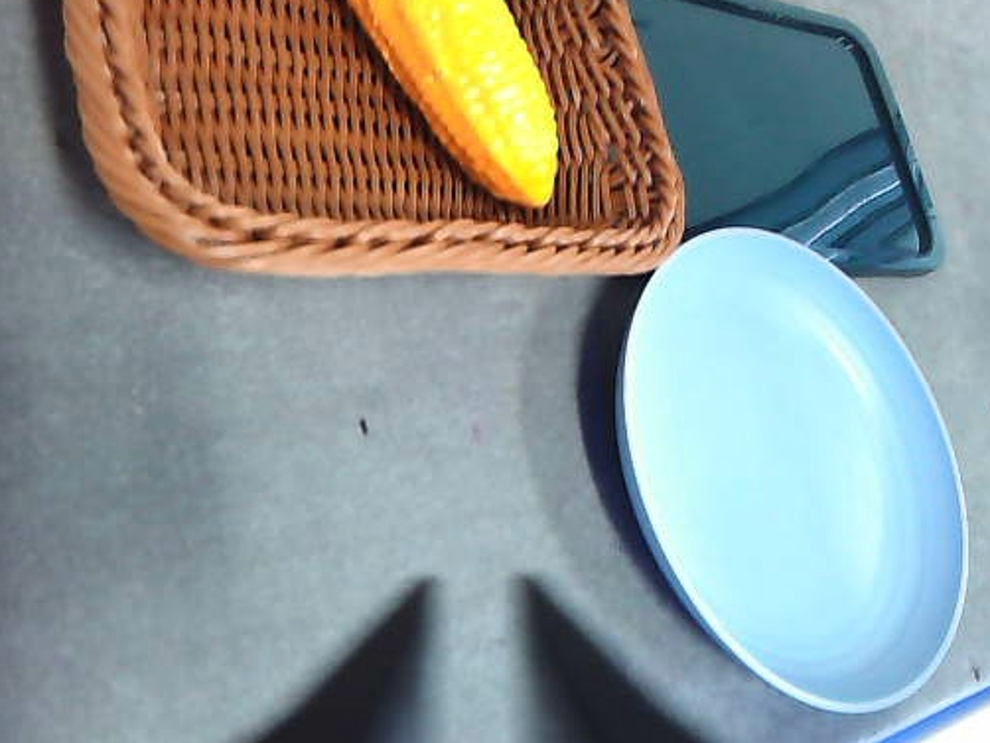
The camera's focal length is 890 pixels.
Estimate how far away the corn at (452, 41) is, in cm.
30.6
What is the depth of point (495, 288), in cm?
34.4
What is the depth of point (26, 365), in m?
0.248
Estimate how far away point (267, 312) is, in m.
0.291
